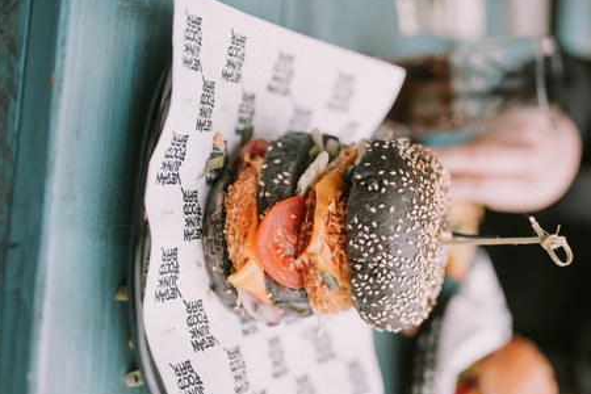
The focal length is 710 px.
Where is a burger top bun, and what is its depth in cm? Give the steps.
Pixel: (397, 233)
Endpoints: (393, 331), (401, 138)
Apparent span = √((401 − 393)² + (331 − 138)²) = 193 px
Actual span ≈ 10.6 cm
Depth = focal length × actual span / apparent span = 710 × 10.6 / 193 = 39.0 cm
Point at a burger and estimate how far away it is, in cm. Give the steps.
Pixel: (328, 229)
Endpoints: (202, 231), (444, 229)
Apparent span = √((444 − 202)² + (231 − 229)²) = 242 px
Actual span ≈ 13.7 cm
Depth = focal length × actual span / apparent span = 710 × 13.7 / 242 = 40.2 cm
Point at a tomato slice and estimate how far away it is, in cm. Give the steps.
Pixel: (281, 240)
Endpoints: (281, 284), (285, 198)
Apparent span = √((285 − 281)² + (284 − 198)²) = 86 px
Actual span ≈ 4.8 cm
Depth = focal length × actual span / apparent span = 710 × 4.8 / 86 = 39.6 cm
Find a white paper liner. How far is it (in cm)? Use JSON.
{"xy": [179, 300], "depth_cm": 40.9}
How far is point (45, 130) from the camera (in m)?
0.37
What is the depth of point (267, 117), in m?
0.47
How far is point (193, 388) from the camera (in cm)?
40.6
